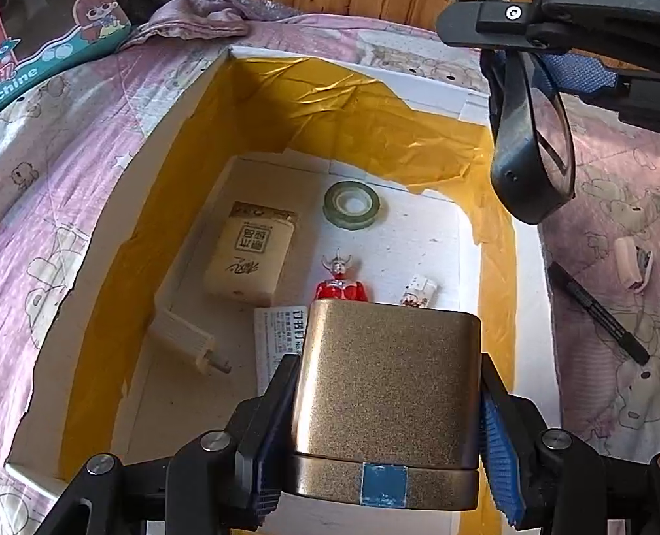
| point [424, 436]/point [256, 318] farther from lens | point [256, 318] |
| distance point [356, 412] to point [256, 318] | 19 cm |
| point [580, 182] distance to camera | 41 cm |
